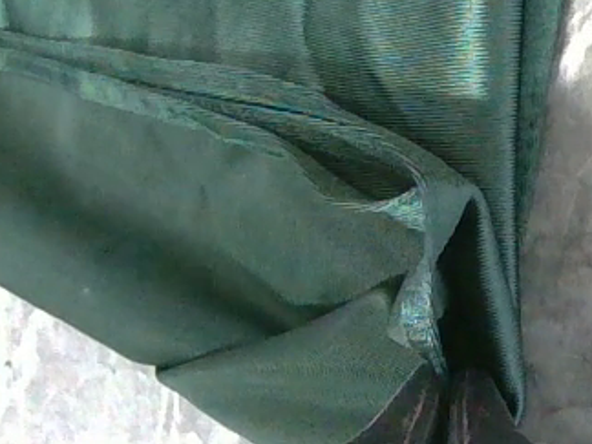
**Question:** Quick sanity check: point <591, 128> more than 30 cm out from the camera? Yes or no?
**Answer:** no

**Question:** Give the depth of point <516, 178> relative to the camera. I need it in centimetres.
**Answer:** Approximately 13.9 cm.

**Question:** Camera distance of point <214, 342>? I need it in centimetres.
**Answer:** I'd say 21.5 cm.

